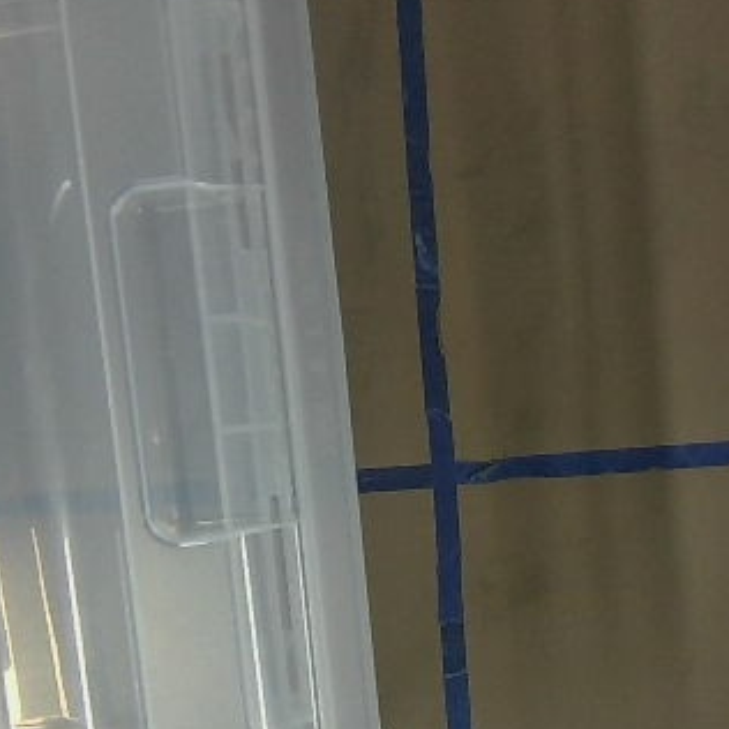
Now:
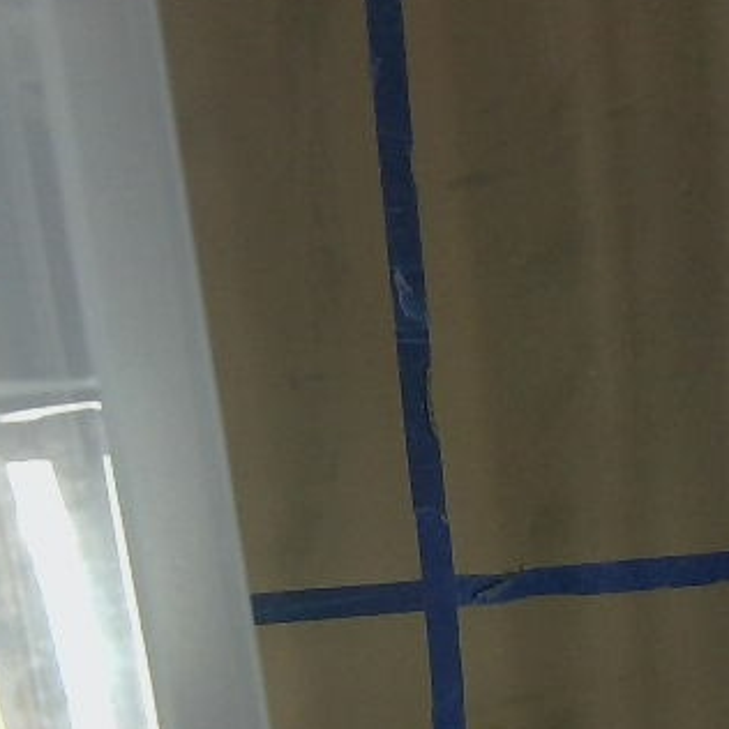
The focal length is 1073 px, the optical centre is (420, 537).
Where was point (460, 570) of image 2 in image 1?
[459, 457]
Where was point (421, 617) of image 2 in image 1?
[430, 493]
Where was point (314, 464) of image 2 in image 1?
[354, 376]
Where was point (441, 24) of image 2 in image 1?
[451, 66]
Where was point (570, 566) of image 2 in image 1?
[541, 455]
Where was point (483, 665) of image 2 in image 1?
[475, 531]
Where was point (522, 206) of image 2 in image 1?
[506, 191]
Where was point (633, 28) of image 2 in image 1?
[584, 71]
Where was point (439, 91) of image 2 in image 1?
[449, 111]
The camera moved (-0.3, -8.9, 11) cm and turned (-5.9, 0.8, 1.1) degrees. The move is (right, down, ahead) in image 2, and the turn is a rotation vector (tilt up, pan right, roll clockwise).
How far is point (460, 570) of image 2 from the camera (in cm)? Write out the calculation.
Match in image 1: (459, 457)
Lens distortion: small
Corrected for the turn = (459, 457) rotated by (5.9, -0.8, -1.1) degrees = (442, 344)
Shift in y = 344 - 570 = -226 px
Pixels from centre = 344 - 537 = -193 px
Depth = (focal length * move down - pixels from centre * move ahead) / shift = (1073 * (-8.9) - (-193) * 11) / (-226) = (-9549.7 - (-2123)) / (-226) = -7426.7 / (-226) = 32.9 cm
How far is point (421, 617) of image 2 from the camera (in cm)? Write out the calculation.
Match in image 1: (430, 493)
Lens distortion: small
Corrected for the turn = (430, 493) rotated by (5.9, -0.8, -1.1) degrees = (413, 381)
Shift in y = 381 - 617 = -236 px
Pixels from centre = 381 - 537 = -156 px
Depth = (focal length * move down - pixels from centre * move ahead) / shift = (1073 * (-8.9) - (-156) * 11) / (-236) = (-9549.7 - (-1716)) / (-236) = -7833.7 / (-236) = 33.2 cm
